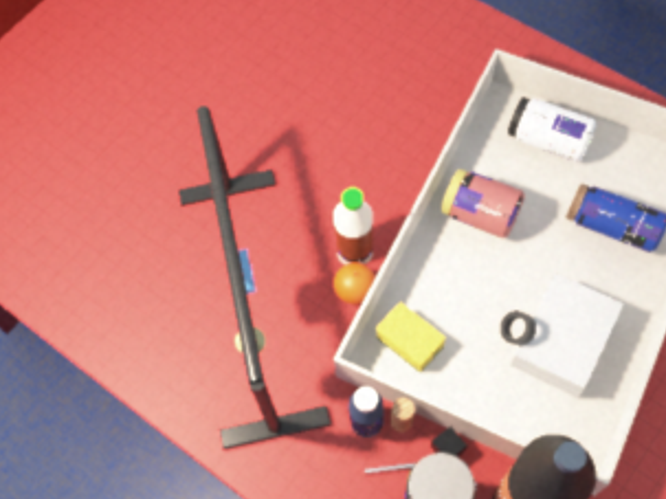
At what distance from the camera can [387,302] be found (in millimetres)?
1293

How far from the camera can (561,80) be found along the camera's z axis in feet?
4.573

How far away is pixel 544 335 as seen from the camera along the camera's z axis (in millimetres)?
1204

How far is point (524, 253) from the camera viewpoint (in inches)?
51.95

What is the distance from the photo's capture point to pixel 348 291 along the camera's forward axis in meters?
1.253

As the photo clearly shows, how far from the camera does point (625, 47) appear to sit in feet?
7.845

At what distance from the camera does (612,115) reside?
1.407 m

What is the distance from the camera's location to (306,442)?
1201 mm

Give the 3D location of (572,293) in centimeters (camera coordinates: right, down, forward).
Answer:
(35.1, 6.6, 123.2)

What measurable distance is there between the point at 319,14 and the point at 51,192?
0.577 meters

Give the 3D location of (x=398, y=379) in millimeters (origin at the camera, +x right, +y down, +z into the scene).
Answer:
(98, 193, 1235)

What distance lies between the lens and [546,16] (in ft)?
8.053

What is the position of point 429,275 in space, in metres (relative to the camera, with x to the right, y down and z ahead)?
(0.151, 0.043, 1.310)
